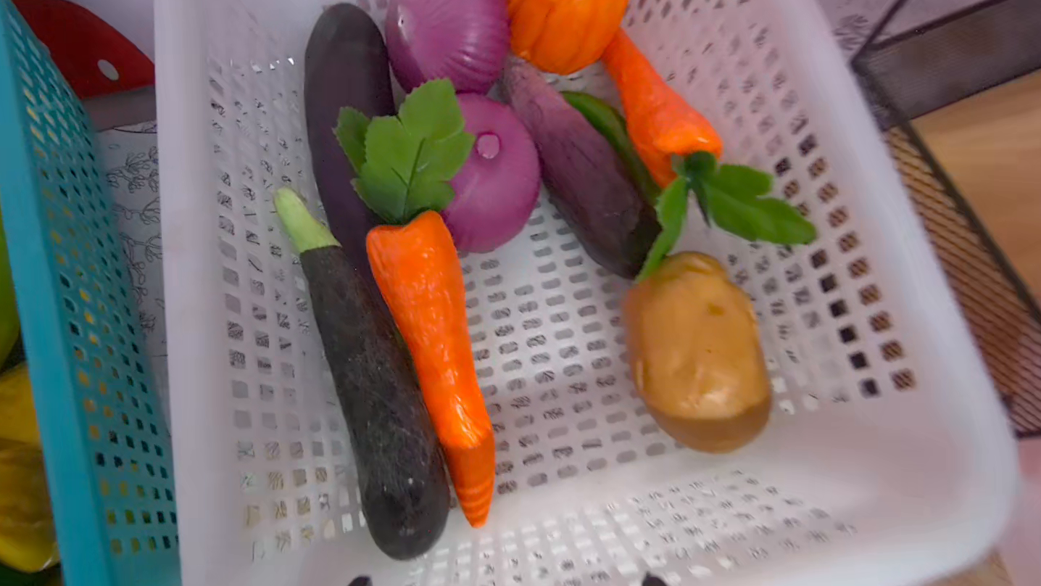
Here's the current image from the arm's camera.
Query: Give three numbers, x, y, z, in inches: the position of the brown potato relative to the camera, with axes x right, y up, z backward.
Result: (3.3, -0.4, -8.3)
Query: Tell me the x, y and z of the orange carrot as seen from the camera, in inches, with x right, y up, z backward.
Result: (-1.4, -0.2, -8.7)
Query: What would the coordinates of the dark long eggplant be in the camera's reference frame (x right, y up, z backward), in inches?
Result: (-2.3, -1.2, -8.5)
